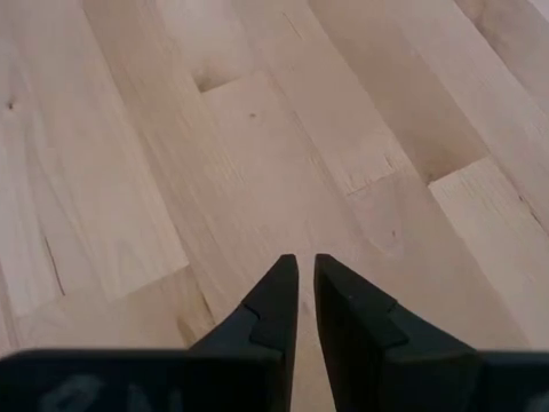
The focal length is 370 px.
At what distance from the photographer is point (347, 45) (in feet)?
0.83

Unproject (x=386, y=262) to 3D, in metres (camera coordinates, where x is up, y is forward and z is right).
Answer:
(-0.032, 0.208, 0.063)

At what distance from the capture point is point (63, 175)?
225 mm

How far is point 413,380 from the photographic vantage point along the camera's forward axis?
46 millimetres

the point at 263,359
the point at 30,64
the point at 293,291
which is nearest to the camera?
the point at 263,359

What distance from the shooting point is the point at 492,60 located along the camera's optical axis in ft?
0.82

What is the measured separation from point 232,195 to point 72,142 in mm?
108

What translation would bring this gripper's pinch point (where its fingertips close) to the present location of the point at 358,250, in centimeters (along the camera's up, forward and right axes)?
(-0.6, 10.1, 3.8)

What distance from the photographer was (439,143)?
231 mm

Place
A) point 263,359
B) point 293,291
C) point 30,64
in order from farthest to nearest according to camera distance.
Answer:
1. point 30,64
2. point 293,291
3. point 263,359

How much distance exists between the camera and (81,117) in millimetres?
237

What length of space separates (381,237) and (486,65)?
144 millimetres

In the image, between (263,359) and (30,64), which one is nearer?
(263,359)

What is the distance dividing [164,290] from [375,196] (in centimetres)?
13.3

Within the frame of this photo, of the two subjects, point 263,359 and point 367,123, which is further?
point 367,123

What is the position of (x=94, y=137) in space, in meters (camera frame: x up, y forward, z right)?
(0.043, 0.232, -0.113)

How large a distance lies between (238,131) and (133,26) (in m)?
0.11

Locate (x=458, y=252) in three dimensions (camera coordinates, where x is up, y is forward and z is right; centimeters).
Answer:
(-2.6, 21.0, 10.4)

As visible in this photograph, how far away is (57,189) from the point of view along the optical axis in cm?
22.2

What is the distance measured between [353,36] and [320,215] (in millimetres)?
132

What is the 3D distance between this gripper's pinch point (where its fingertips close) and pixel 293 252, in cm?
10.1

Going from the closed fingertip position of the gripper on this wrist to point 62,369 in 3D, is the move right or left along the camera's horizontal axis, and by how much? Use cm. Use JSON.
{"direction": "left", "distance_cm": 3.0}

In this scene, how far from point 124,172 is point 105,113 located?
0.145ft

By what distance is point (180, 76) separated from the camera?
0.808 ft

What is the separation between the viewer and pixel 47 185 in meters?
0.22

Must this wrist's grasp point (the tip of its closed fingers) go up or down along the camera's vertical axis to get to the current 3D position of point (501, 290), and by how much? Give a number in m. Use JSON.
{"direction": "down", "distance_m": 0.027}
